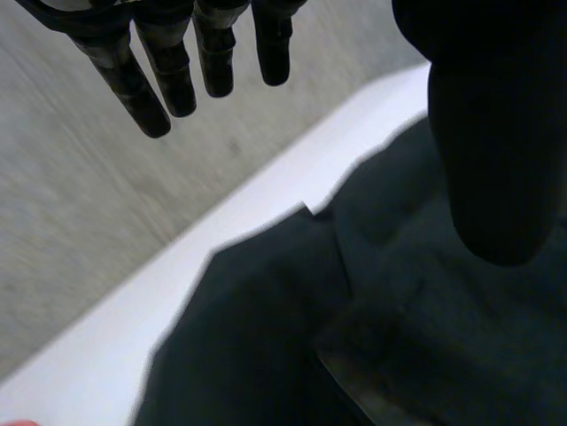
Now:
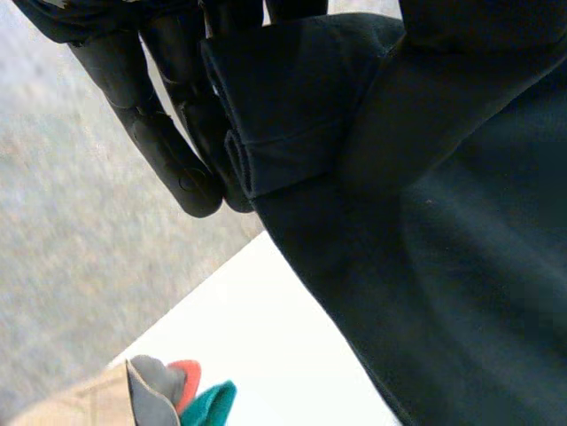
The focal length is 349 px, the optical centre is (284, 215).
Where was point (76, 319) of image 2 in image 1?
out of view
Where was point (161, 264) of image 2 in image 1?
[19, 279]
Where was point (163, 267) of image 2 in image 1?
[22, 284]
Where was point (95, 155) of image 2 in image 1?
out of view
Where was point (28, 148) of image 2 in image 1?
out of view
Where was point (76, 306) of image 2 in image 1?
out of view
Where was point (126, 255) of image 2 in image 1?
out of view
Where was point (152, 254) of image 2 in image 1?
[4, 265]
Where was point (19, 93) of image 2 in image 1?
out of view
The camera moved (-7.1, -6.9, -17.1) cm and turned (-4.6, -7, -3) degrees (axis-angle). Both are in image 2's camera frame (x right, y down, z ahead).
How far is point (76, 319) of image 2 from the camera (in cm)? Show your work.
Same point in image 1: out of view, so can't triangulate
Estimated depth ≈ 65.8 cm
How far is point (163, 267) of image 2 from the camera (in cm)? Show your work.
Same point in image 1: (22, 284)
Lens distortion: small
With the camera's turn undone = (22, 284) rotated by (4.6, 7, 3) degrees = (83, 240)
Parallax in x = 83 − 163 = -80 px
Pixels from centre = 83 − 284 = -201 px
Depth = (focal length × move right − pixels from centre × move ahead) ÷ parallax = (349 × (-7.1) − (-201) × (-17.1)) ÷ (-80) = (-2477.9 − 3437.1) ÷ (-80) = -5915 ÷ (-80) = 73.9 cm
